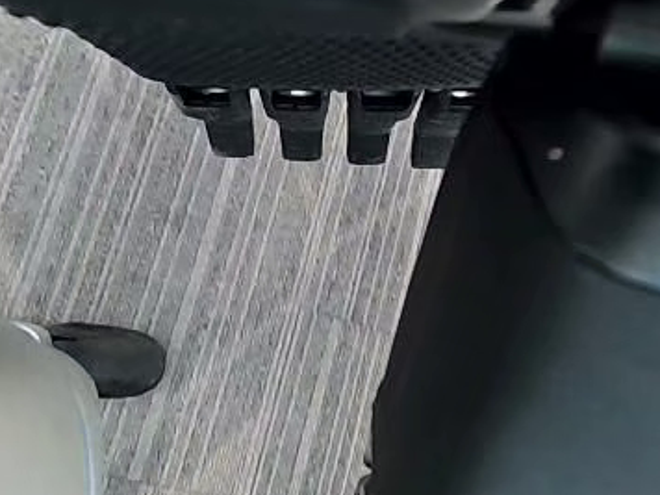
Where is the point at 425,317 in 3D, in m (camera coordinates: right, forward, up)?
(0.009, 0.051, -0.007)

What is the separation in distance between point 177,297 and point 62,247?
0.120 m

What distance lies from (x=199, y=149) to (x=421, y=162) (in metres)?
0.476

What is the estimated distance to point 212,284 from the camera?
0.581 m

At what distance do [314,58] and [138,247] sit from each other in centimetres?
52.3

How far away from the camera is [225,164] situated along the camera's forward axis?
599mm

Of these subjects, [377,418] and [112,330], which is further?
[112,330]

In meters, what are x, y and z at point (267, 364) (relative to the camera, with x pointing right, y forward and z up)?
(-0.066, 0.590, -0.125)

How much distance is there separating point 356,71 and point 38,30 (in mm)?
592

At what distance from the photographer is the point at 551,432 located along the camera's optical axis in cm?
4.5

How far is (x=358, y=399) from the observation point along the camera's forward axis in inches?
24.36

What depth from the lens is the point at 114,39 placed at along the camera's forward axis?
7.2cm

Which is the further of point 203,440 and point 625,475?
point 203,440

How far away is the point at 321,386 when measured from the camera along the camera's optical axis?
606 millimetres

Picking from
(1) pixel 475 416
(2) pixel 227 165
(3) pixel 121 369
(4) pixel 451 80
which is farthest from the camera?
(2) pixel 227 165

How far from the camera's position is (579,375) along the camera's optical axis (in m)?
0.043

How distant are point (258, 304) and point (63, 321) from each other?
19.1 cm

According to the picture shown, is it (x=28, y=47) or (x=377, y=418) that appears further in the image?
(x=28, y=47)

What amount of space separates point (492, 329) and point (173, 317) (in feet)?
1.811

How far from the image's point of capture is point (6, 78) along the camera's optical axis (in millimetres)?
542

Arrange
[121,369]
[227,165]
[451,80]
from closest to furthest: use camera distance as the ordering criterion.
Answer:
[451,80] → [121,369] → [227,165]

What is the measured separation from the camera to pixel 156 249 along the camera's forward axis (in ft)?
1.861

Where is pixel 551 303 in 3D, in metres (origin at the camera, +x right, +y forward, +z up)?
(0.017, 0.041, -0.004)
